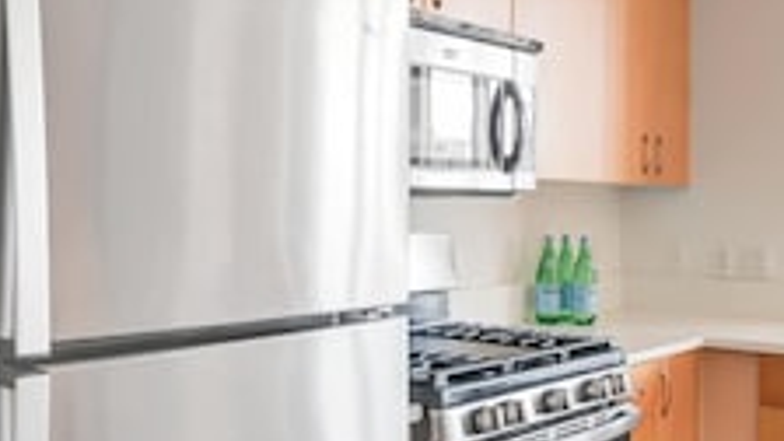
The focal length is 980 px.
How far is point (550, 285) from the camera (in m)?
3.230
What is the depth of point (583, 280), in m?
3.236
